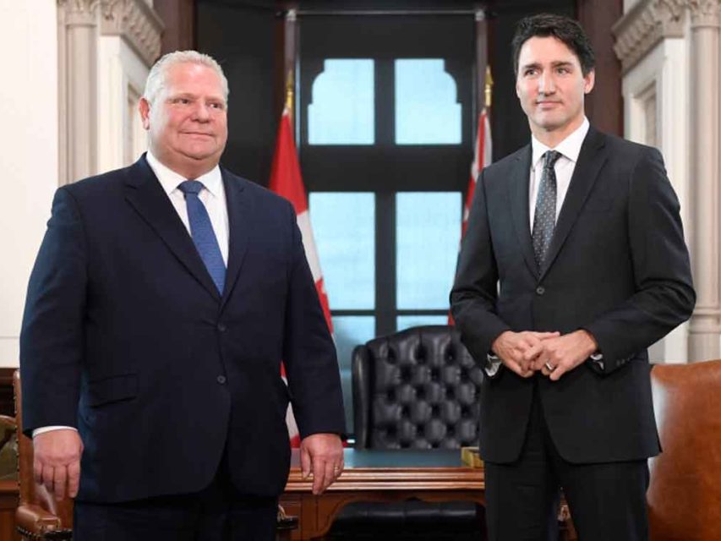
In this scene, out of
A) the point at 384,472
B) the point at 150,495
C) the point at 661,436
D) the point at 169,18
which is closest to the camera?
the point at 150,495

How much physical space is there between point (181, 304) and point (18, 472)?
158cm

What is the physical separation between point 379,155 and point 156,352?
4.76 meters

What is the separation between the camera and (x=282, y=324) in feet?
8.32

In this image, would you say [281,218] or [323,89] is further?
[323,89]

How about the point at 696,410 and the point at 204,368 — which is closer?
the point at 204,368

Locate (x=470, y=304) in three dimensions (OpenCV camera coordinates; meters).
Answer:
(0.22, 0.07, 2.61)

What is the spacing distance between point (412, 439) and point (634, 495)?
2792mm

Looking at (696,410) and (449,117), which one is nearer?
(696,410)

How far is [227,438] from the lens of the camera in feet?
7.78

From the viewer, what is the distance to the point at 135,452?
2.33 metres

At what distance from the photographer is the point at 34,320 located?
235cm

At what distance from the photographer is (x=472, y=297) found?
2.65 meters

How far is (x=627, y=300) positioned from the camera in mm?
2483

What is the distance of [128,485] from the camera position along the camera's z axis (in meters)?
2.32

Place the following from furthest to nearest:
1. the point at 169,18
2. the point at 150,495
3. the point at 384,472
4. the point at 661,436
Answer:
the point at 169,18
the point at 384,472
the point at 661,436
the point at 150,495

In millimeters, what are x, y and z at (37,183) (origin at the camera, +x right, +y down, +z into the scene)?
(-1349, -365, 5456)

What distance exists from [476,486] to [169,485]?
153 centimetres

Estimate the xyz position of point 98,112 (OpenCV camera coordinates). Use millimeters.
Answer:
(-1131, -684, 5642)

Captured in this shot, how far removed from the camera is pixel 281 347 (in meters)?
2.52

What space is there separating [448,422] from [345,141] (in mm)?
2274

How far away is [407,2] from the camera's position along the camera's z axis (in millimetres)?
7019

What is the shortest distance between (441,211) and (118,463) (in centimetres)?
481
